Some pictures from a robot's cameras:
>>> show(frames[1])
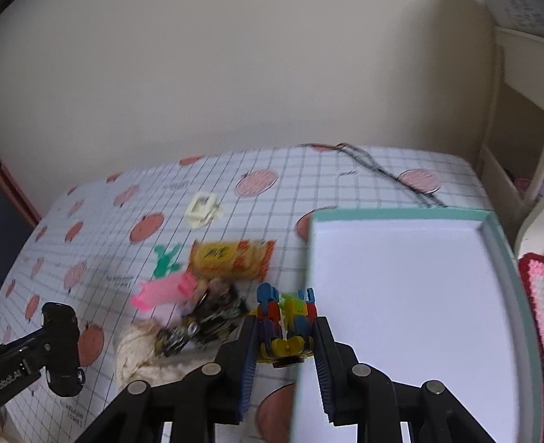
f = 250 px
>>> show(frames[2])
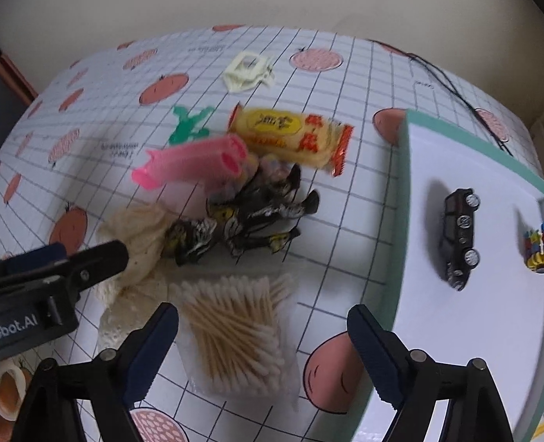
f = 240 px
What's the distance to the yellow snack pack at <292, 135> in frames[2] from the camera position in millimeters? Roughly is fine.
about 169mm

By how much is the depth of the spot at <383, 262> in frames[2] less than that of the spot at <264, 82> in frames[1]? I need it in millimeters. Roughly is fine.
289mm

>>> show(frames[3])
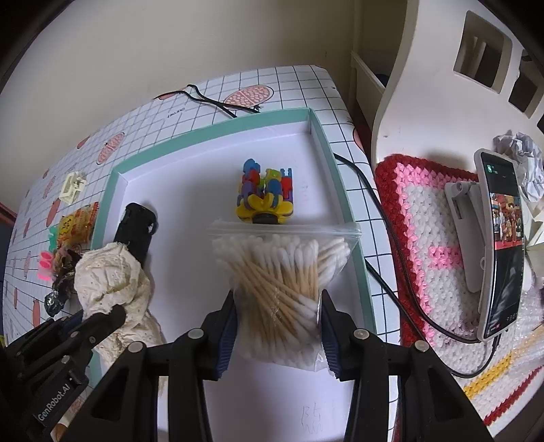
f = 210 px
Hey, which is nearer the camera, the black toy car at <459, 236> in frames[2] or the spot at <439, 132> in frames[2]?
the black toy car at <459, 236> in frames[2]

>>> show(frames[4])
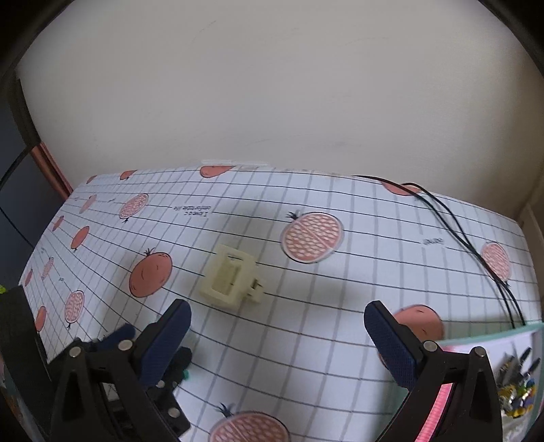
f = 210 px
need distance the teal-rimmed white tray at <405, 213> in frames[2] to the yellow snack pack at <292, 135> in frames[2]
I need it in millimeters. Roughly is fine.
about 95mm

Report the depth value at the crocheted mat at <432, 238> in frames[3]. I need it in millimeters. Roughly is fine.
about 146mm

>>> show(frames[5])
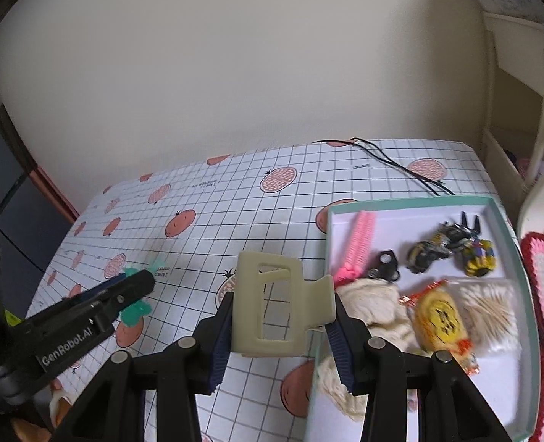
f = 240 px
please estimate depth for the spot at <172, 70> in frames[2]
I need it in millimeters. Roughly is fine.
about 278mm

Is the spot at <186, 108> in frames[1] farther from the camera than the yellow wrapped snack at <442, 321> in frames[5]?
yes

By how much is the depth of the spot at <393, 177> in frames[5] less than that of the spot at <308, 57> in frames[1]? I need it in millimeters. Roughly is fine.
73mm

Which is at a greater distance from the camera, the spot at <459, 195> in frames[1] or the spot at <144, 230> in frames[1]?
the spot at <144, 230> in frames[1]

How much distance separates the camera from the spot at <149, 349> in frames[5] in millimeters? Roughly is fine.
about 239mm

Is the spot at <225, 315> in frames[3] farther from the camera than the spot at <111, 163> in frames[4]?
no

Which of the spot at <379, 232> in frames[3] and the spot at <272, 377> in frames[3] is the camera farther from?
the spot at <379, 232> in frames[3]

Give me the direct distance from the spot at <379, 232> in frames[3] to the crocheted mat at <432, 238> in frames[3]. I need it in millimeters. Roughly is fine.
about 58mm

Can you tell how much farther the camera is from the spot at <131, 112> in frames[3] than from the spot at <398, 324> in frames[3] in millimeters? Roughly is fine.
about 169mm

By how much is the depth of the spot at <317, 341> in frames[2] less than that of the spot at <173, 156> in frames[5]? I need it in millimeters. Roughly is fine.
436mm

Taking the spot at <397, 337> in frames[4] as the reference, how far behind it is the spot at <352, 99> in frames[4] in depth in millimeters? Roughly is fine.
about 152mm

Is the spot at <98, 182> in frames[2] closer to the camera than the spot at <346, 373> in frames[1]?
no

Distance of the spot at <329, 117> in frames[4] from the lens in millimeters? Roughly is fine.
about 243mm

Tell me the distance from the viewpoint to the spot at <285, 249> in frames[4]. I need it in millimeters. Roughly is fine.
about 202mm

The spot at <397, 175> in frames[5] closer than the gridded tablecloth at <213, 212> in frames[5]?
yes

